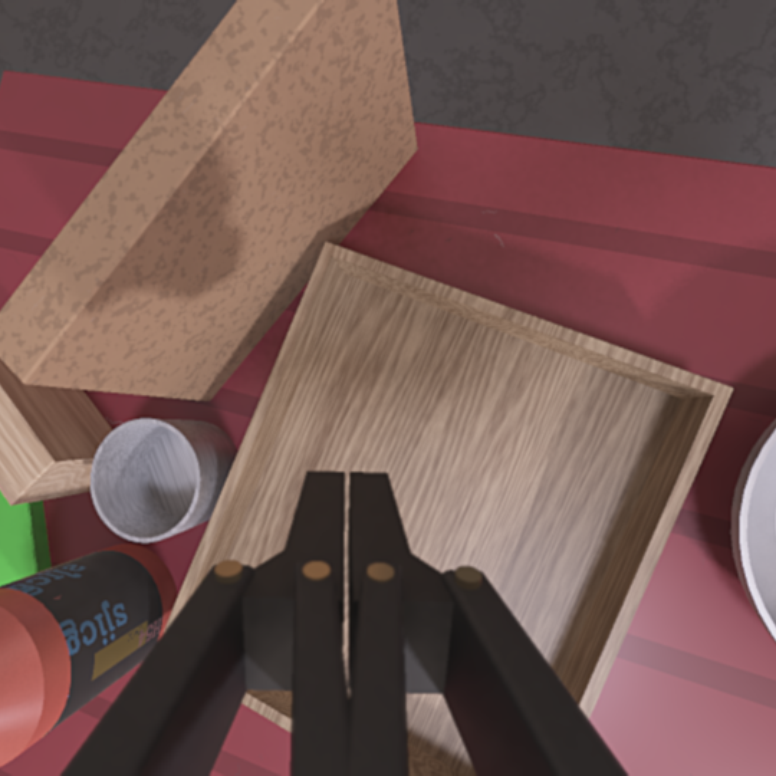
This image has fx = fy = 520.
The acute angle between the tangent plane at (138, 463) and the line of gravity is 1°.
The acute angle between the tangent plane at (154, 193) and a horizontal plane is 0°.
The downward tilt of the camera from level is 82°.
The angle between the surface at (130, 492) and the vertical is 1°.
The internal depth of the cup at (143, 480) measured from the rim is 1.6 in.
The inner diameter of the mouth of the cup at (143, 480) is 2.0 in.
